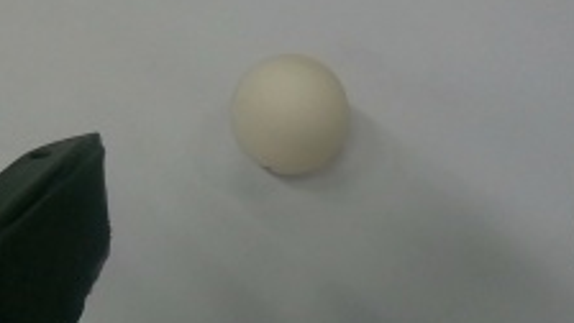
distance from camera to the cream-white ball = 17.5 cm.
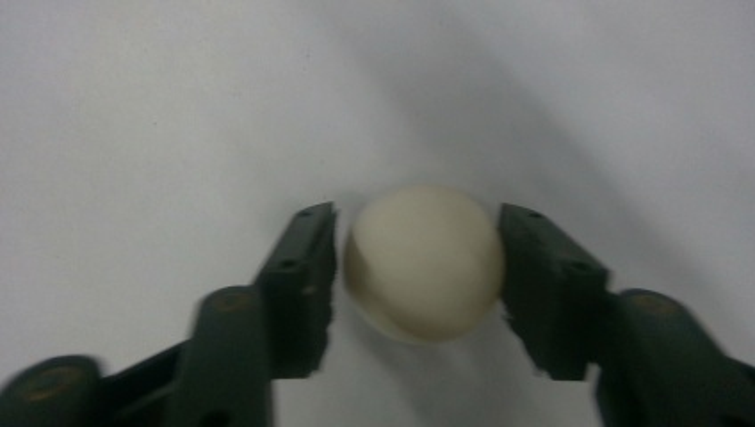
distance from camera to the cream-white ball = 8.3 cm.
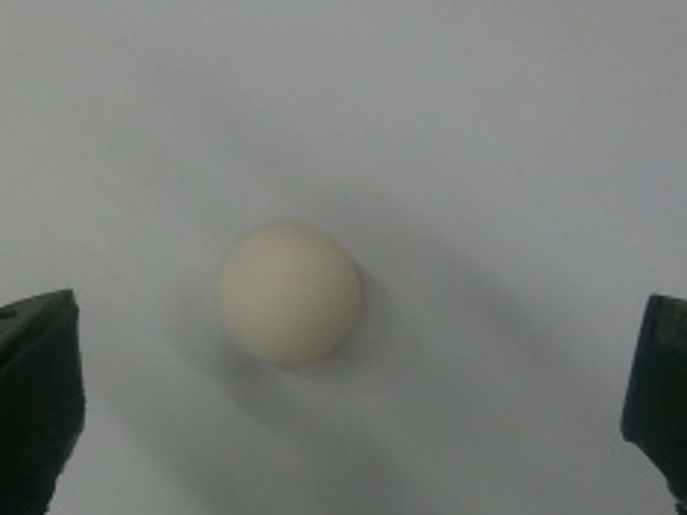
distance from camera to the cream-white ball = 16.6 cm.
